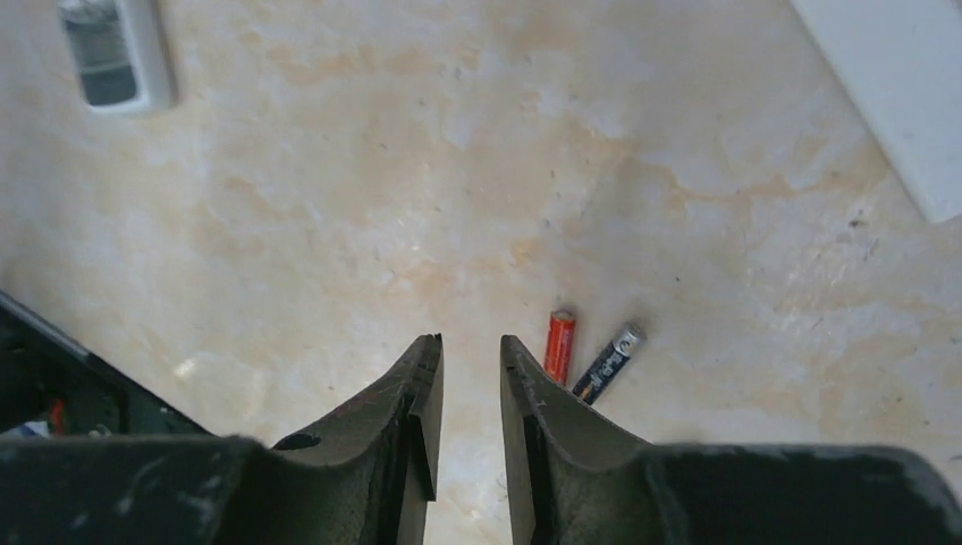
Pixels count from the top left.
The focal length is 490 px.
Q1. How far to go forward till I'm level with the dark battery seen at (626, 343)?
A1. The dark battery seen at (626, 343): 19 mm.

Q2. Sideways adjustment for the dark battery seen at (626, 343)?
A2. I'd say 59 mm to the right.

